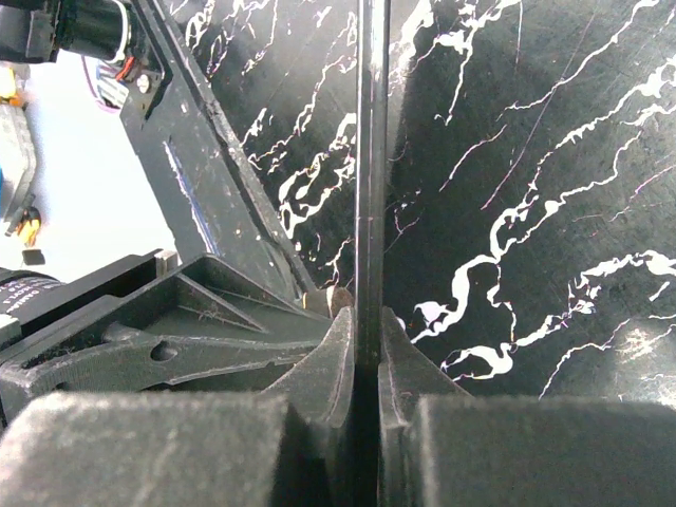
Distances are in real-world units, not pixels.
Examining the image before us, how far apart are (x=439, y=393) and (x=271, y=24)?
1.186 feet

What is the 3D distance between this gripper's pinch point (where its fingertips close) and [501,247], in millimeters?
135

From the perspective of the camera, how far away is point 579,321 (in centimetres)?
22.3

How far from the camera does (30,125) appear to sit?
2.608 feet

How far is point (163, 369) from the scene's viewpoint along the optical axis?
17.0 cm

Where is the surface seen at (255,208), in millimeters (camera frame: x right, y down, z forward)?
(-72, -40, 412)

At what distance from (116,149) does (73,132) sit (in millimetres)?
142

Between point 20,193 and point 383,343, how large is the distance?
2.887 feet

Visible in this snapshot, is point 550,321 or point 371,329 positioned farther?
point 550,321

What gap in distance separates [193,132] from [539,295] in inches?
14.21

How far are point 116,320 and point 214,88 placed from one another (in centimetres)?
31.0

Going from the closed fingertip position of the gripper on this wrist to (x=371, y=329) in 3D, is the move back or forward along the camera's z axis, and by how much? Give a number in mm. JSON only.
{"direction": "back", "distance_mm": 48}

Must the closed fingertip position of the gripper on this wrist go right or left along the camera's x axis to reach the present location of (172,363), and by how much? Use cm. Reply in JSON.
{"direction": "left", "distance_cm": 6.4}

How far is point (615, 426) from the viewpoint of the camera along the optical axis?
3.1cm

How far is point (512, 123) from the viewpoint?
0.24m

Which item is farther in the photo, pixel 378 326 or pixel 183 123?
pixel 183 123

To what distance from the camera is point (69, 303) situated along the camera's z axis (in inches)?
6.79

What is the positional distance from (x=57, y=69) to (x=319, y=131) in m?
0.55

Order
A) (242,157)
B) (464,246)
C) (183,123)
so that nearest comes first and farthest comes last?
(464,246) < (242,157) < (183,123)

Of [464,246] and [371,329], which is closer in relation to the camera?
[371,329]

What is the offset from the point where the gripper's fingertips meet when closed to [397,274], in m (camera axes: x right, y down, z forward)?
(0.036, -0.006, 0.151)

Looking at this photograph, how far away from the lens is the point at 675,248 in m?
0.19

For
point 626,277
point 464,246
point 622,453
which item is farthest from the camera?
point 464,246

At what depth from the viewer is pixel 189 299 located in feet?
0.67

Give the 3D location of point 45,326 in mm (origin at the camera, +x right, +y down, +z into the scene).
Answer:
(-101, 26, 165)

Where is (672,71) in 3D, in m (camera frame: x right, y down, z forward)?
(0.147, -0.080, 0.189)

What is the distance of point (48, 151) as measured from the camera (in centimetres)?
74.5
